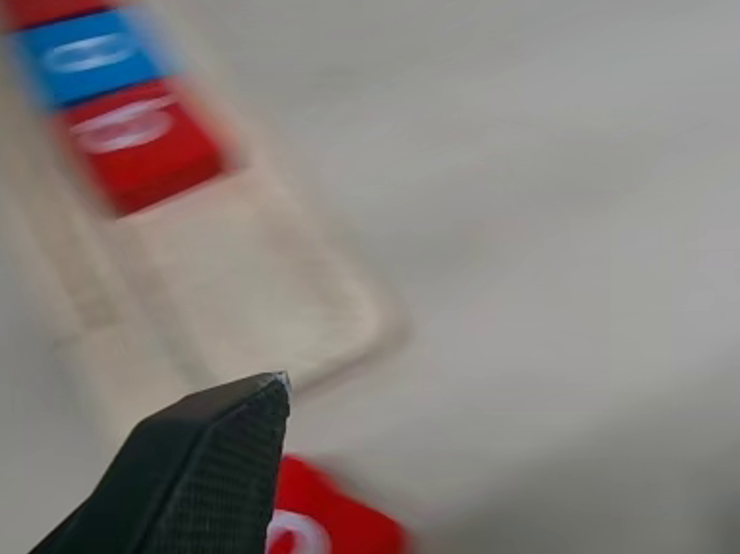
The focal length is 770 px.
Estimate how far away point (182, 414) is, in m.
0.080
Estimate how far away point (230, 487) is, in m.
0.081
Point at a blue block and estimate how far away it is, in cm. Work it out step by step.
Pixel: (76, 60)
Opposite edges: (30, 73), (150, 35)
Size in the image = sqrt((150 - 30)^2 + (73 - 35)^2) = 126 px
Real size ≈ 3.1 cm
Distance from the camera = focal length * real size / size in the image = 770 * 3.1 / 126 = 18.9 cm
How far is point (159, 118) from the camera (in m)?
0.185
